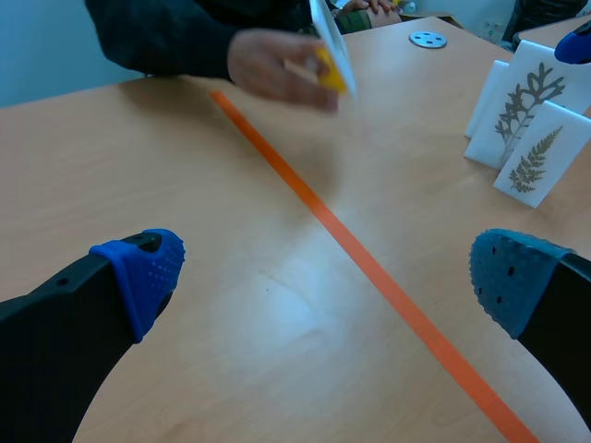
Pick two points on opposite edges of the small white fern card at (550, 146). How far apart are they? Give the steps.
Real size ≈ 10.6 cm
Edges: (518, 199), (572, 111)
Size in the image = √((572 - 518)² + (199 - 111)²) = 103 px
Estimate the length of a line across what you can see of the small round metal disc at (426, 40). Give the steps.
Real size ≈ 7.0 cm
Edges: (410, 40), (446, 40)
Size in the image = 446 - 410 = 36 px
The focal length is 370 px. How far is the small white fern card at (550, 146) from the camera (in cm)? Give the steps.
Depth = focal length × real size / size in the image = 370 × 10.6 / 103 = 38.1 cm
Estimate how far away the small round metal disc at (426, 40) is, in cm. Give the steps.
Depth = focal length × real size / size in the image = 370 × 7.0 / 36 = 71.9 cm
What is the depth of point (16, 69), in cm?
86.2
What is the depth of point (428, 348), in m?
0.299
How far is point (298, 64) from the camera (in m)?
0.354
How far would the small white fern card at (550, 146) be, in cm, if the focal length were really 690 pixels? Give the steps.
Depth = focal length × real size / size in the image = 690 × 10.6 / 103 = 71.0 cm
